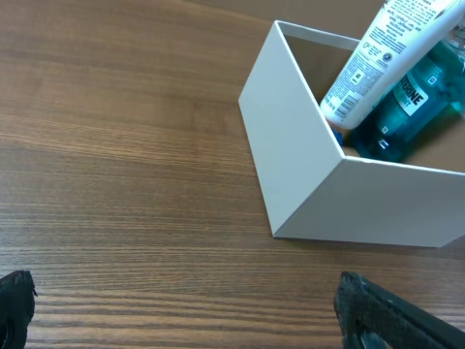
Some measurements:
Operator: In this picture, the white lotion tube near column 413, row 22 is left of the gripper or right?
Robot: right
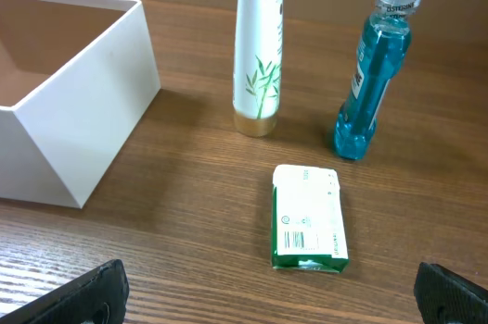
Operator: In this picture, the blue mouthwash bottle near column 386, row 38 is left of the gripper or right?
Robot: right
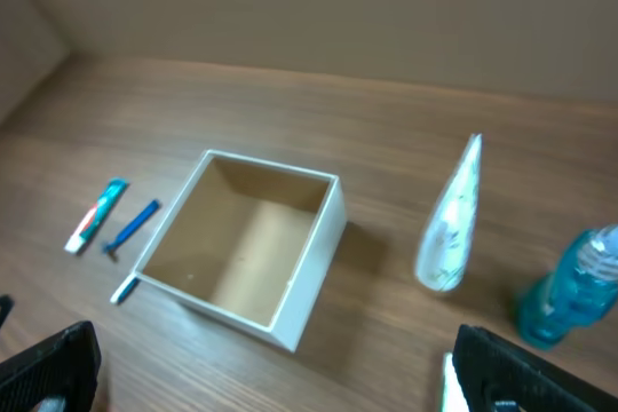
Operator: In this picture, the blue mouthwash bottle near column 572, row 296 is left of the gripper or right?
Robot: right
